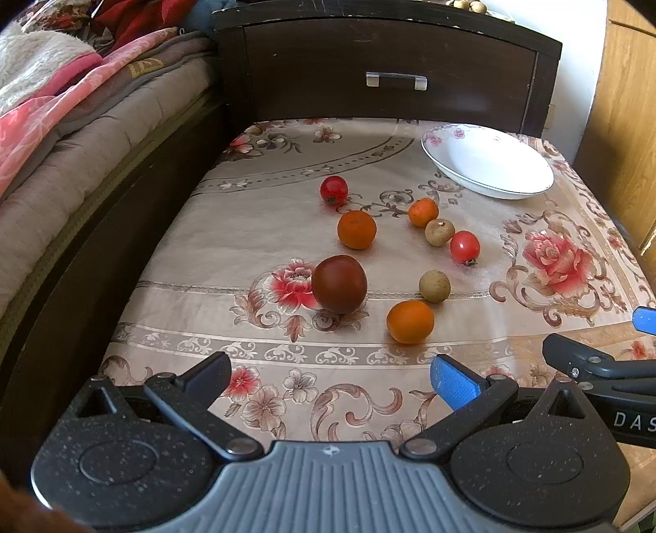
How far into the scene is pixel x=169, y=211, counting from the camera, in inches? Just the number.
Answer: 13.0
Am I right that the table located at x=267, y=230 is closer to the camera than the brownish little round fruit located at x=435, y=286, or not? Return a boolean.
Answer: False
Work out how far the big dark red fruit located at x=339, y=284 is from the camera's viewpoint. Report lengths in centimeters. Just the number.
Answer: 21.4
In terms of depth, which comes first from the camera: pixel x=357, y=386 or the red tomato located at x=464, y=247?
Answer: pixel x=357, y=386
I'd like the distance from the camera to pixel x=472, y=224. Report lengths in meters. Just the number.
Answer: 0.299
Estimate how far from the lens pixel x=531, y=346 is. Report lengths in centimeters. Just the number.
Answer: 20.5
